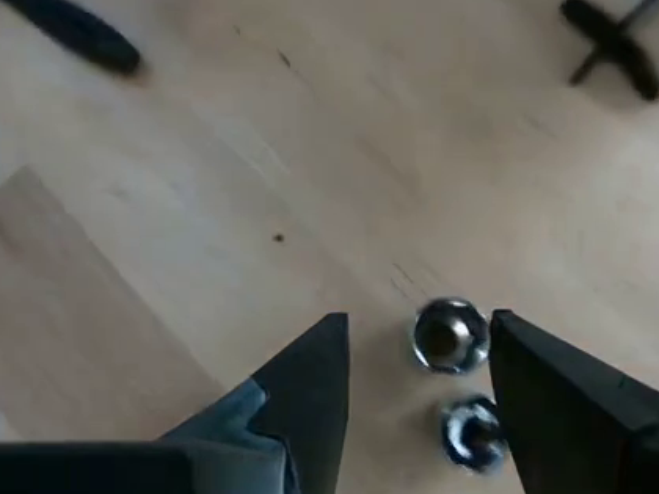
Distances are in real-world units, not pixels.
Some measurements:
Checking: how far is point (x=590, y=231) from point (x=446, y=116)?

52 millimeters

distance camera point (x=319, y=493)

76 millimeters

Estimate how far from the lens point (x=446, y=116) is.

145 millimeters

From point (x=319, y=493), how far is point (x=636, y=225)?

113 millimeters

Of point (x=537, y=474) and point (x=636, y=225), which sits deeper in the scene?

point (x=636, y=225)

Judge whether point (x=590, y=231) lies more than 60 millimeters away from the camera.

yes

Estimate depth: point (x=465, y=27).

150 millimeters

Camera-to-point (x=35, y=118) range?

152 millimeters

